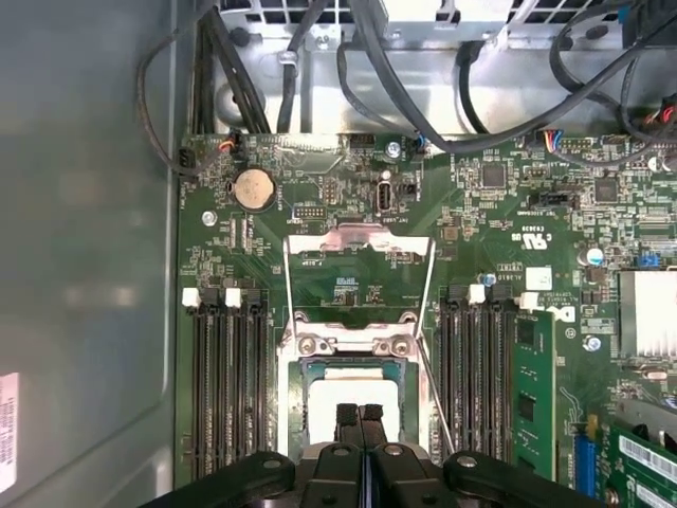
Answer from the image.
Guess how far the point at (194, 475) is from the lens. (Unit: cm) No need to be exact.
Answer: 21 centimetres.
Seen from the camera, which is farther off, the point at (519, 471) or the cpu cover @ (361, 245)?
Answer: The cpu cover @ (361, 245).
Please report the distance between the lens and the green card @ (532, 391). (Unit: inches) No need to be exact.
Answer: 7 inches.
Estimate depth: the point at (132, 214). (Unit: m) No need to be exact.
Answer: 0.17 metres.
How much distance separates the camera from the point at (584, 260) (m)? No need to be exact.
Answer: 0.21 metres.
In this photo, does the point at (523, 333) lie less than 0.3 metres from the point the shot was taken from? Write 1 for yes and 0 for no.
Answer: 1
